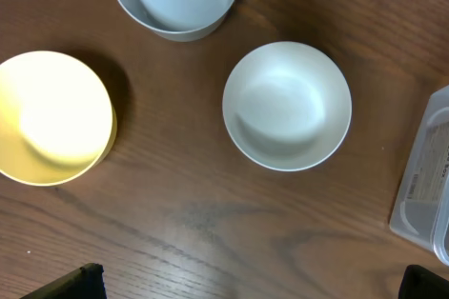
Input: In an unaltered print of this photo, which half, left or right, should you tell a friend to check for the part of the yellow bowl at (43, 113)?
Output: left
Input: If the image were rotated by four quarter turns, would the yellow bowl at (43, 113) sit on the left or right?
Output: left
